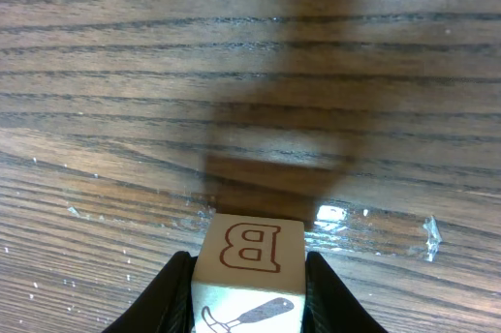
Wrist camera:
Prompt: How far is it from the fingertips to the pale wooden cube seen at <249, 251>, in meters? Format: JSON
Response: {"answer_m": 0.012}

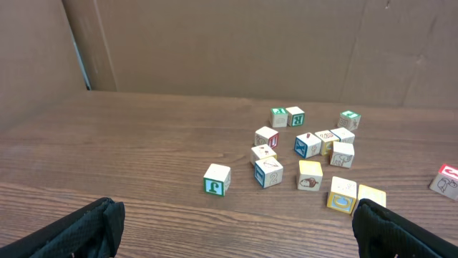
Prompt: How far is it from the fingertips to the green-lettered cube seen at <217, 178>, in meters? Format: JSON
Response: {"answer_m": 0.219}

